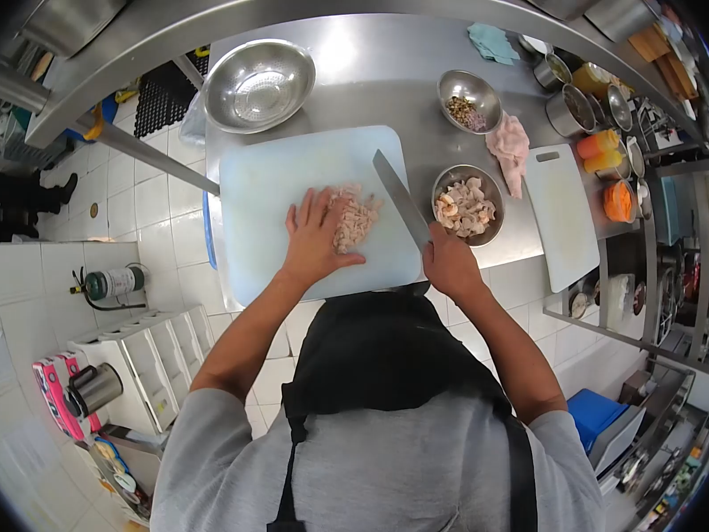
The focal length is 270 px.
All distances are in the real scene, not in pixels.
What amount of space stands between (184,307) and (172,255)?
30.0cm

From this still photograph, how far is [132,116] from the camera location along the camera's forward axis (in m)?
1.173

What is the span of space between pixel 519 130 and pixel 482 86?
153 mm

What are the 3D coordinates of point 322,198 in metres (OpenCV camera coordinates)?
(-0.060, -0.127, 0.502)

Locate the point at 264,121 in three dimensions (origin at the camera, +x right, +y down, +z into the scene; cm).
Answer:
(-18.9, -30.7, 49.7)

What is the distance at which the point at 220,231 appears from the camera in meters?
0.519

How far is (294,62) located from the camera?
450 millimetres

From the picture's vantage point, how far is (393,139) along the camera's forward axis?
52.7 centimetres

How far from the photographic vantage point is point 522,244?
1.936 ft

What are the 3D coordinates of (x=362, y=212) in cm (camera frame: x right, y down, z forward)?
(1.6, -10.3, 52.3)

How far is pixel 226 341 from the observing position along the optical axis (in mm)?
371

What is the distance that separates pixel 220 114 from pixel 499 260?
71.7 cm

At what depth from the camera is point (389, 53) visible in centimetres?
136.1

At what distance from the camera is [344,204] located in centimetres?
50.7

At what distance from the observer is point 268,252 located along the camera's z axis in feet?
1.689
